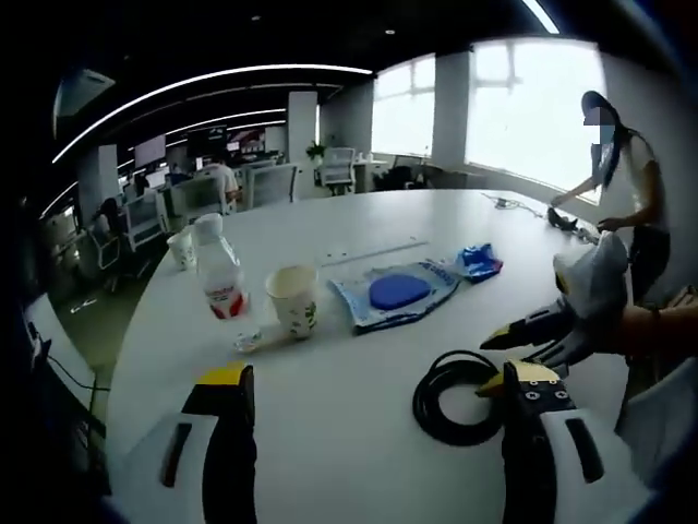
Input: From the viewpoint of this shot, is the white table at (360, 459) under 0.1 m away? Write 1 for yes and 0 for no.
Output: 0
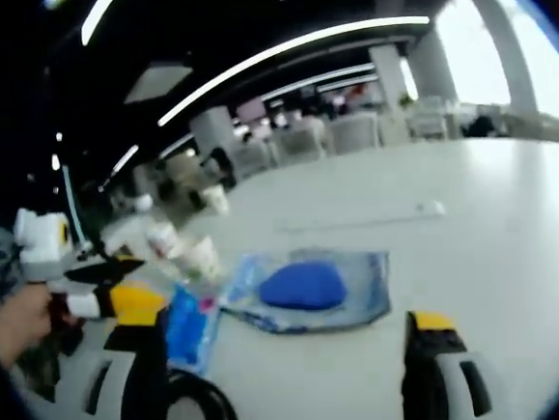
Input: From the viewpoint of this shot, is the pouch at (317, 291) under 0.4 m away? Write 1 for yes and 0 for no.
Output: 1
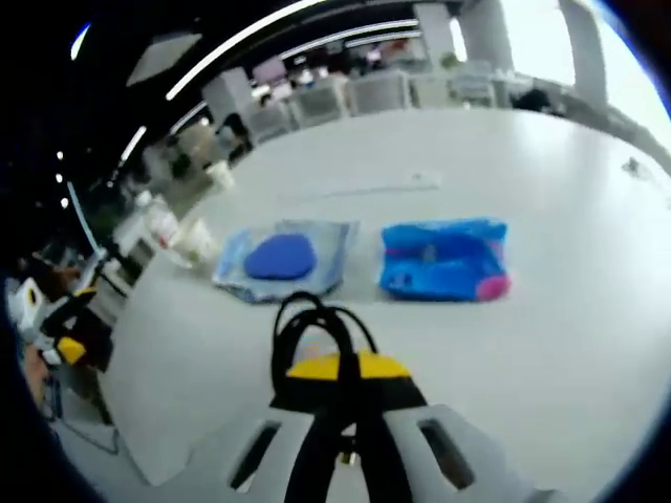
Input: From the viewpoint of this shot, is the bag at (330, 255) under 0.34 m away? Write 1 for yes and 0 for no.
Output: 1
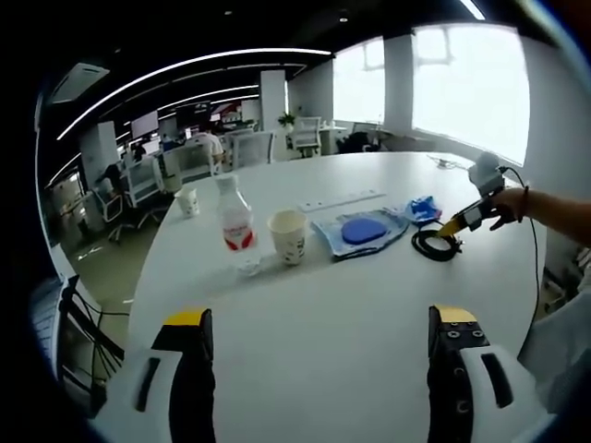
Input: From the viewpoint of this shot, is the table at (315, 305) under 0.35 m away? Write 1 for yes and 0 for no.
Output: 1
